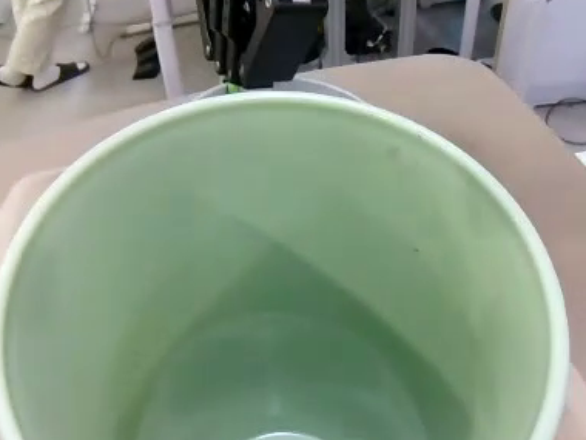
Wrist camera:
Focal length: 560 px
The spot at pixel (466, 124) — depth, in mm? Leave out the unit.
471
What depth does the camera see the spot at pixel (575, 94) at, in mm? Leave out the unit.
2014
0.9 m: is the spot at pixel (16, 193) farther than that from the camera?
no
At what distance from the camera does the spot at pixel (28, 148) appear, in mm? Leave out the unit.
483
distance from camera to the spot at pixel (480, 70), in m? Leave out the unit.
0.536
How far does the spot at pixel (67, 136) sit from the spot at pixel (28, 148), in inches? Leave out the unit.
1.6
